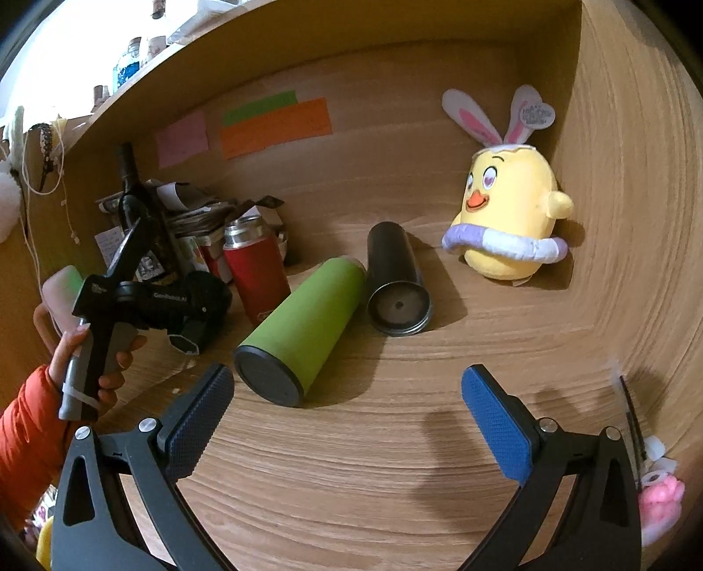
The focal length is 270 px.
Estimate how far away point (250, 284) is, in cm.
28.3
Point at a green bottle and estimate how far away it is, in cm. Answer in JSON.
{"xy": [281, 357], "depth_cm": 18.3}
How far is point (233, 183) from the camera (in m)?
0.452
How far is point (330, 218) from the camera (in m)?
0.457
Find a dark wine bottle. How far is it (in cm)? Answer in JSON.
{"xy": [159, 266], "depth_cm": 34.8}
